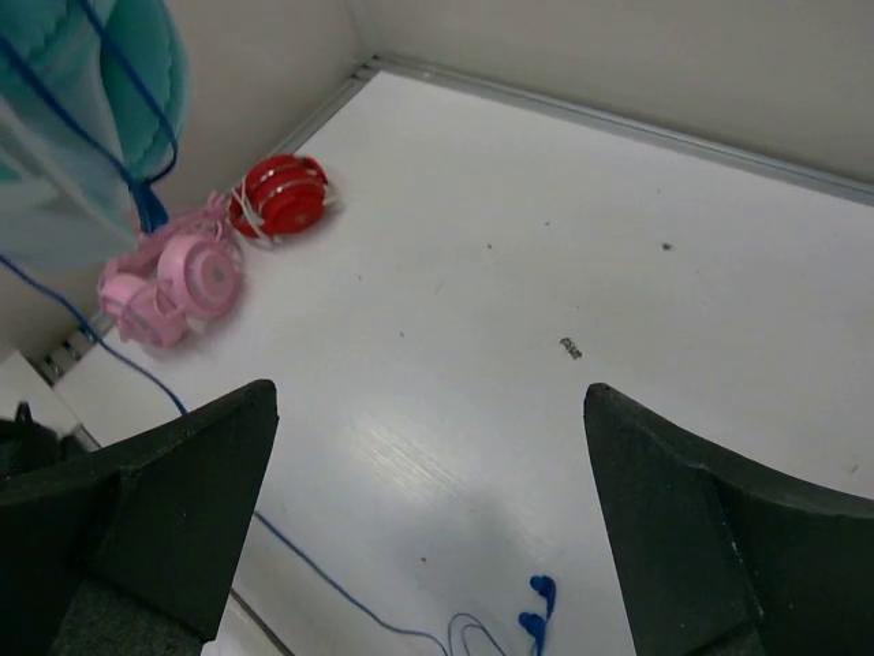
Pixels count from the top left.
**Question:** With y measured upward from the image's bottom edge, is the y of the blue plug @ (x=534, y=617) greater than the y of the small dark scrap @ (x=570, y=347)?
(A) no
(B) yes
**Answer:** A

**Question:** To move the small dark scrap @ (x=570, y=347) away from the middle of the image, do I slide it right or left?
(A) right
(B) left
**Answer:** A

**Question:** If the small dark scrap @ (x=570, y=347) were pushed sideways toward the image's nearest edge, would it go right or left?
(A) right
(B) left
**Answer:** A

